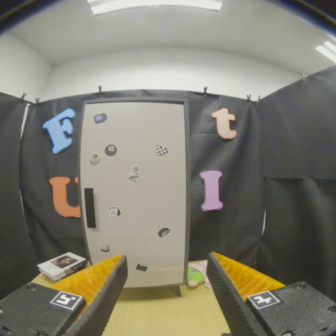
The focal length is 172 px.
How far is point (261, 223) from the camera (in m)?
1.125
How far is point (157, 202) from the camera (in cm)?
58.5
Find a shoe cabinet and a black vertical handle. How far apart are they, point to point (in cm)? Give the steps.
Shoe cabinet: pixel (135, 193), depth ≈ 57.6 cm
Black vertical handle: pixel (89, 207), depth ≈ 55.5 cm
Offset in the image plane ≈ 16.9 cm
Depth offset = 57.6 - 55.5 = 2.1 cm
Straight-line distance = √(offset in the image plane² + depth offset²) = √(16.9² + 2.1²) = 17.0 cm
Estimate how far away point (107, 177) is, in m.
0.565
